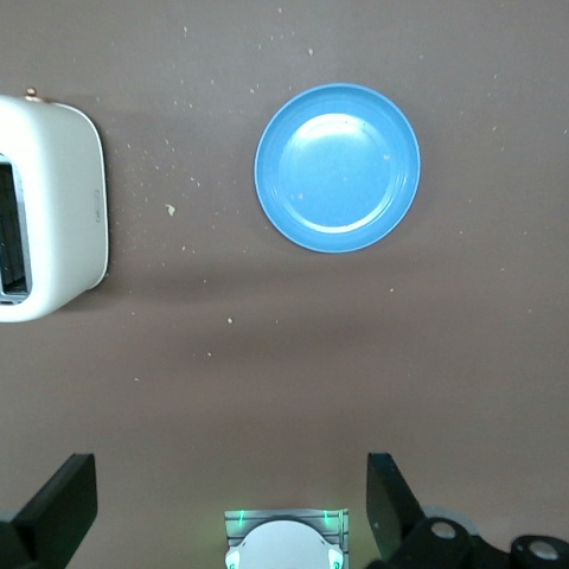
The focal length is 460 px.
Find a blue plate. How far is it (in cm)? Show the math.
Location: (338, 148)
Edge pixels: (337, 84), (337, 251)
Size in the image = 251 - 84 = 167 px
Physical size ≈ 19.7 cm
Depth = focal length · physical size / size in the image = 460 · 19.7 / 167 = 54.3 cm
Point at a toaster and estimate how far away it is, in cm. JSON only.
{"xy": [27, 151], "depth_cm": 42.2}
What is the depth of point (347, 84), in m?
0.52
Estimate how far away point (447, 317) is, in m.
0.62
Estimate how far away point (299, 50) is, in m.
0.54
